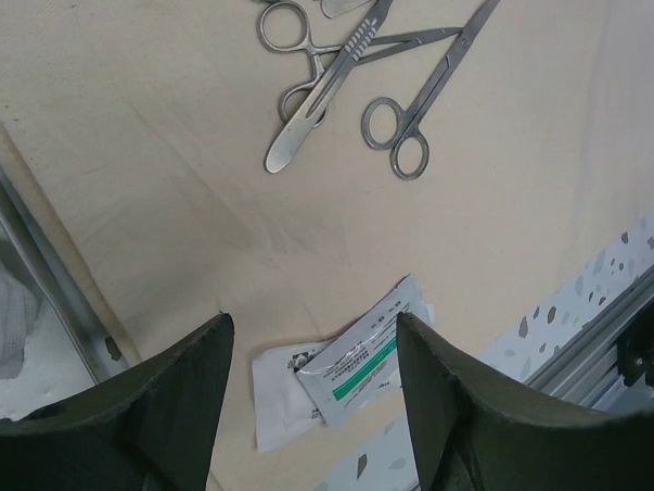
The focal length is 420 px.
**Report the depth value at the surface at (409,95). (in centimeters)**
Roughly 23.7 centimeters.

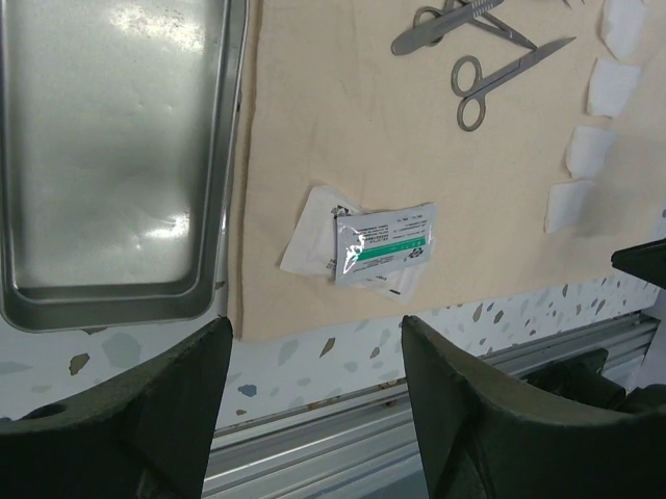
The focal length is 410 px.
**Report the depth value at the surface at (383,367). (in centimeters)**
Roughly 35.1 centimeters.

